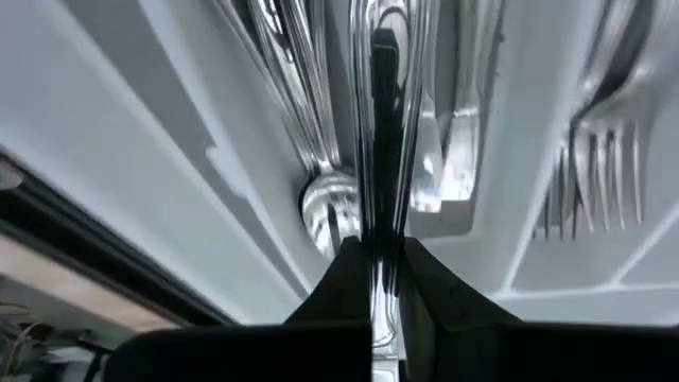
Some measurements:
Prompt: Which object has the greater depth, point <352, 192> or point <431, 228>? Reply in plain English.
Response: Checking point <352, 192> against point <431, 228>, the farther from the camera turns out to be point <431, 228>.

Prompt: Which is the far one, point <3, 232> or point <340, 169>? Reply in plain English.
Response: Given point <3, 232> and point <340, 169>, the farther one from the lens is point <3, 232>.

Prompt: Is point <69, 241> out past 360 millimeters from the camera?
Response: Nope.

Prompt: Please report how much more distance separates the camera from point <556, 297> than from point <568, 99>. I need it in millimetres. Reply in plain English.
Response: Subtracting the depth of point <568, 99> from that of point <556, 297> gives 109 millimeters.

